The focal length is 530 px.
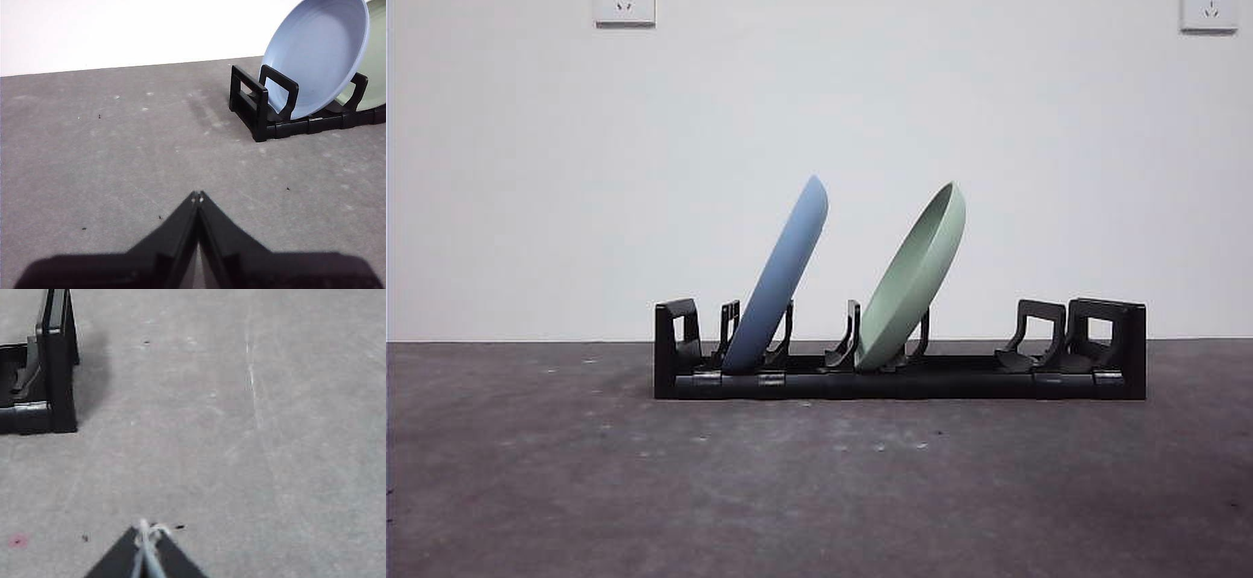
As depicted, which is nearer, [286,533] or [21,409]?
[286,533]

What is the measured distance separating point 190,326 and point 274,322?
8.0cm

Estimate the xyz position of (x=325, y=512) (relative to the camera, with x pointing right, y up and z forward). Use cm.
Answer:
(7.4, -4.4, 30.5)

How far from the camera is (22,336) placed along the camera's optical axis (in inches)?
19.92

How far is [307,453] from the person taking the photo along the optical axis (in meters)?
0.350

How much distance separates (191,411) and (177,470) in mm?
70

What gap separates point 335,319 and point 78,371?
0.252 meters

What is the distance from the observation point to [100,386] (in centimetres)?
42.6

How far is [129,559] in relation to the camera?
0.106 metres

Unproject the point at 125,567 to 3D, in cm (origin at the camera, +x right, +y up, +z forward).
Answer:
(-1.3, -2.6, 10.3)

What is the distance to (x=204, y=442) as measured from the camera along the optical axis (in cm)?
35.9

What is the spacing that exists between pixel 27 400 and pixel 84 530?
119 millimetres

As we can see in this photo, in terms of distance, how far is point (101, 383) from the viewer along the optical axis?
1.408ft

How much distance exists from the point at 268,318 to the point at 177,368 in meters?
0.132

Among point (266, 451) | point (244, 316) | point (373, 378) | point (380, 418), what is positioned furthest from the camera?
point (244, 316)

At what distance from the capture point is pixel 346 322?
51.8cm

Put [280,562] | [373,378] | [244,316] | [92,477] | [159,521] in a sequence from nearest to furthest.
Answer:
[280,562]
[159,521]
[92,477]
[373,378]
[244,316]

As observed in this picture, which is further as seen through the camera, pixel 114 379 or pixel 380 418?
pixel 114 379

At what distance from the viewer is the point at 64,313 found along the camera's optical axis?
1.211 feet

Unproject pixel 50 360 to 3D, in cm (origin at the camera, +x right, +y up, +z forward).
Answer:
(-9.3, 4.8, 34.0)

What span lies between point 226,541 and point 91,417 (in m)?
0.154

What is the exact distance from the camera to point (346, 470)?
13.24 inches

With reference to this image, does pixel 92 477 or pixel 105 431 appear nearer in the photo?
pixel 92 477
